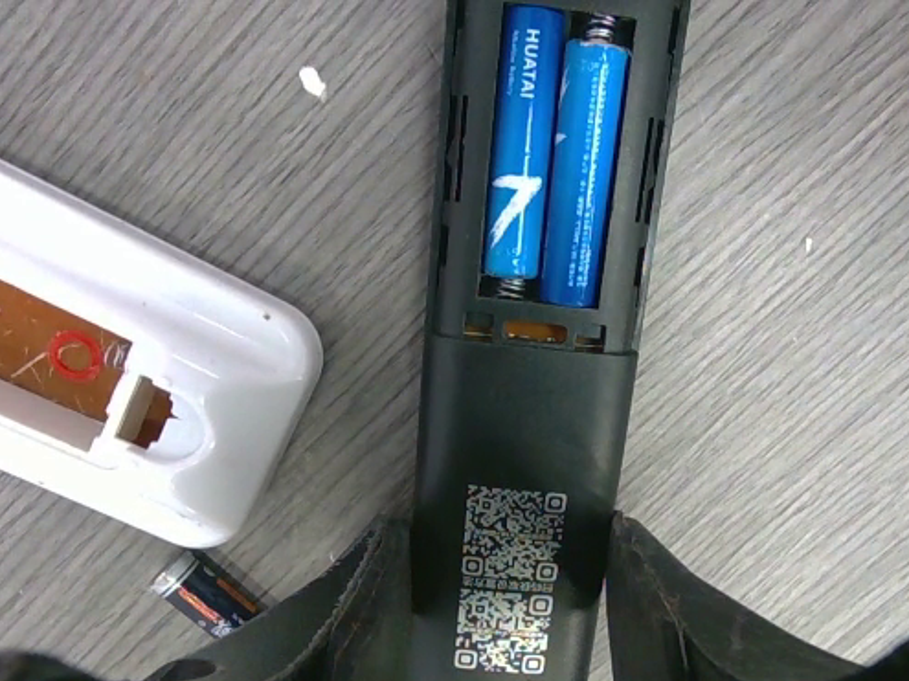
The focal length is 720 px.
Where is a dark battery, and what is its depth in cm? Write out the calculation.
Location: (191, 582)
Opposite edges: (191, 618), (225, 573)
Size in pixels = √((225 - 191)² + (618 - 573)²) = 56 px
Physical size ≈ 1.1 cm
Depth = focal length · physical size / size in pixels = 720 · 1.1 / 56 = 14.1 cm
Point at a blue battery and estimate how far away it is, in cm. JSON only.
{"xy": [535, 32], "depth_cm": 11.5}
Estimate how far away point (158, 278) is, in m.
0.116
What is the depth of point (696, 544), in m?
0.159
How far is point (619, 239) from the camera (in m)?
0.125
